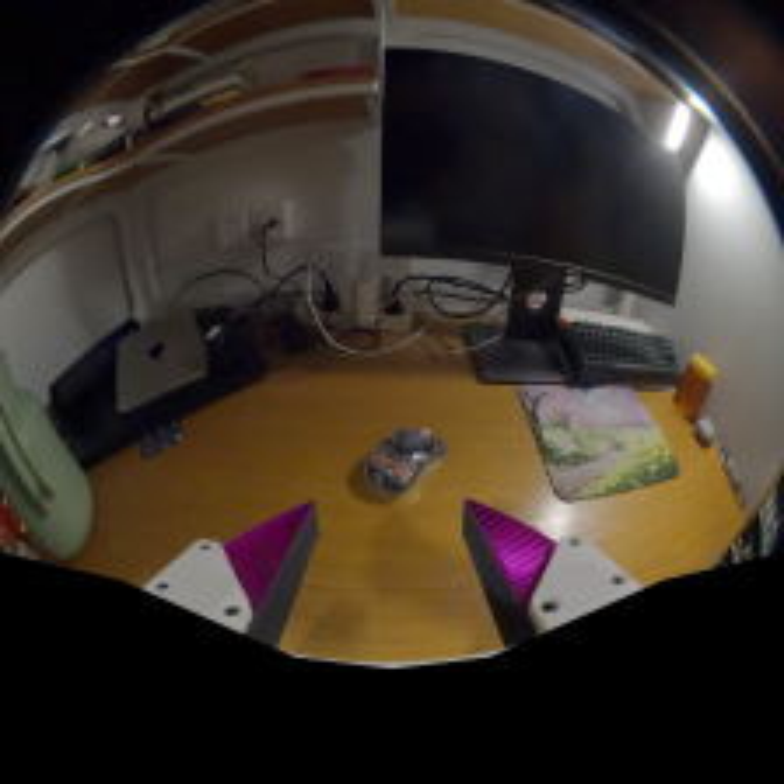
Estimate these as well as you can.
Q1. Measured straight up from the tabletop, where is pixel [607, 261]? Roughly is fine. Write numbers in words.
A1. Twenty-two centimetres

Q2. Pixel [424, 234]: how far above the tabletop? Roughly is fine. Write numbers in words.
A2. Twenty-one centimetres

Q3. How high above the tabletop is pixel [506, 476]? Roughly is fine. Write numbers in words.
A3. Zero centimetres

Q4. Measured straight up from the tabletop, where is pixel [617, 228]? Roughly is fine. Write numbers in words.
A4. Twenty-eight centimetres

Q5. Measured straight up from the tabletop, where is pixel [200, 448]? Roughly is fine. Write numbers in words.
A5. Zero centimetres

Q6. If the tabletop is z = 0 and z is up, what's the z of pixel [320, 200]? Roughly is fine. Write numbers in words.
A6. Twenty-five centimetres

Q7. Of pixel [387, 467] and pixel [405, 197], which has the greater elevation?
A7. Pixel [405, 197]

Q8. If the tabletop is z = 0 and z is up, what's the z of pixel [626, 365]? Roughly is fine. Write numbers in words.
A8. Five centimetres

